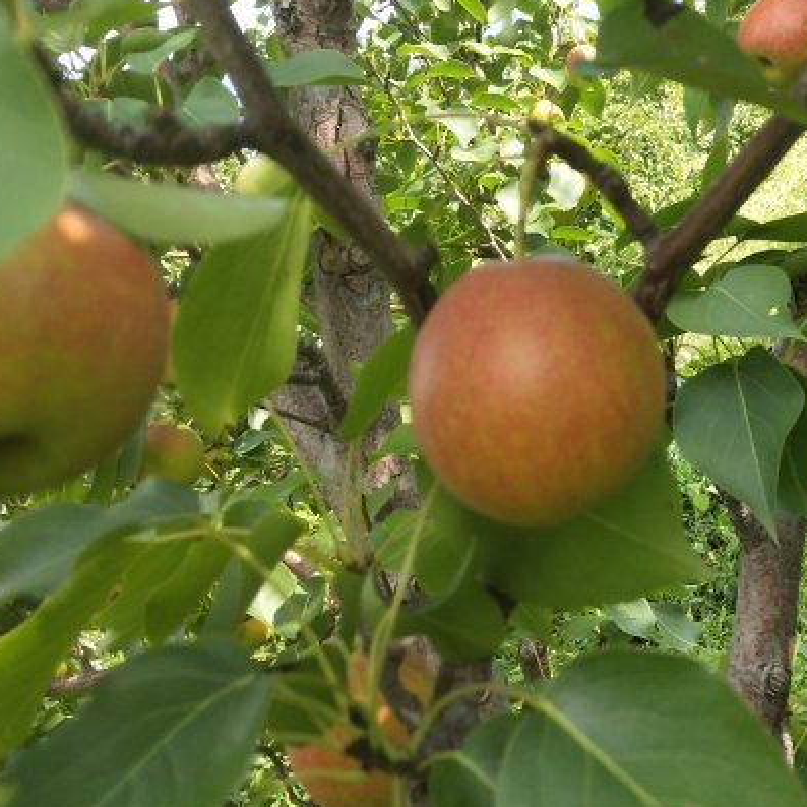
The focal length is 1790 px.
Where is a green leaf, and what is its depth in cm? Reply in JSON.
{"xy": [586, 547], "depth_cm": 54.1}
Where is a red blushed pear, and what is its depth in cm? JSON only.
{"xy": [37, 366], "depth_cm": 42.1}
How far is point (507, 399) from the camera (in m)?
0.490
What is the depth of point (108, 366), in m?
0.435
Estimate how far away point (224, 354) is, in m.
0.544
